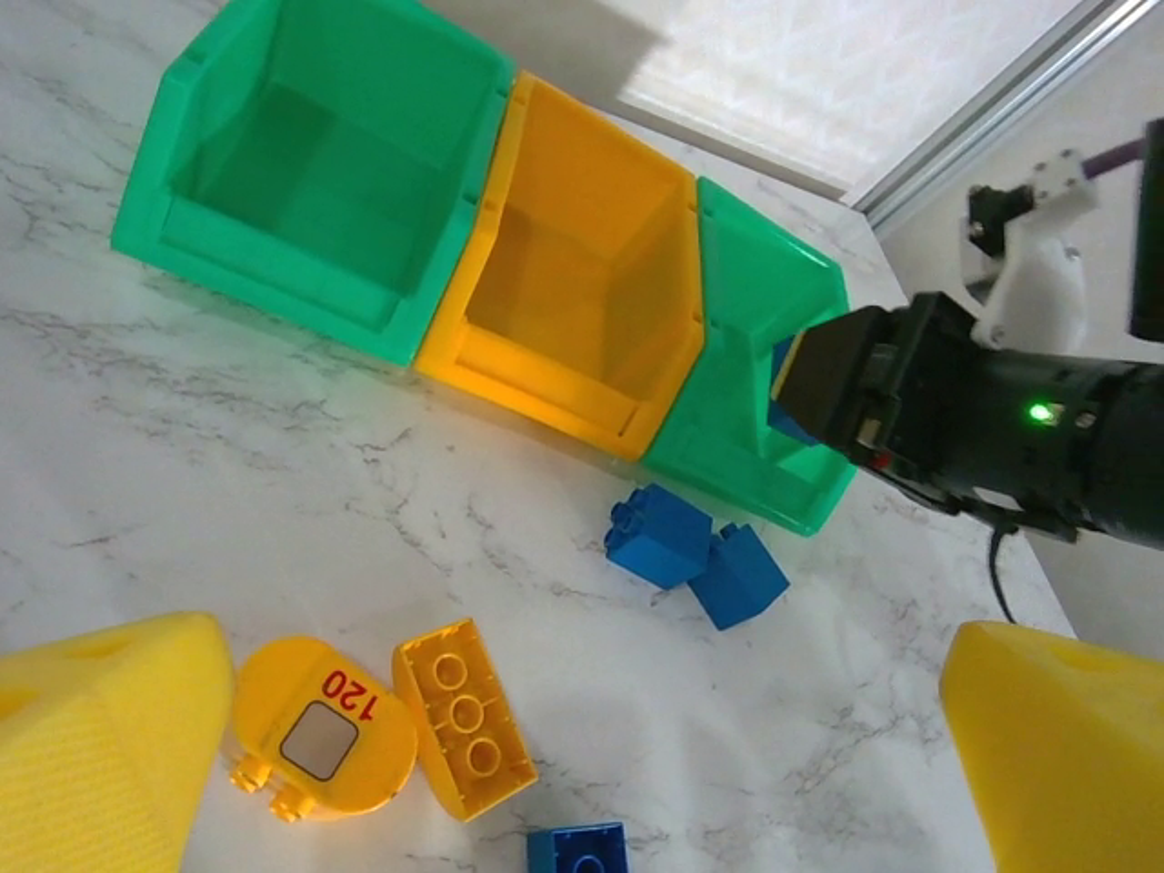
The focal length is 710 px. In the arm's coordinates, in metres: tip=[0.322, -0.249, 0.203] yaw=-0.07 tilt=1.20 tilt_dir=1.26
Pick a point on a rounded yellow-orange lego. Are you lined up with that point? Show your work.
Rounded yellow-orange lego: at (328, 728)
Spot straight below the gripper: (288, 802)
Offset right in the image ≈ 0.006 m
Offset up in the image ≈ 0.020 m
Image right, in the arm's axes = (cos(yaw), sin(yaw)) = (cos(-0.07), sin(-0.07)) = (0.998, -0.070)
Image up, in the arm's axes = (-sin(yaw), cos(yaw)) = (0.070, 0.998)
Move = offset right · image right + offset up · image up = 0.006 · (0.998, -0.070) + 0.020 · (0.070, 0.998) = (0.007, 0.020) m
Target = tip + move = (0.322, -0.249) + (0.007, 0.020) = (0.329, -0.229) m
Distance to move = √(0.007² + 0.020²) = 0.021 m
Lined up (within 0.02 m)? 0.021 ≥ 0.02, so no
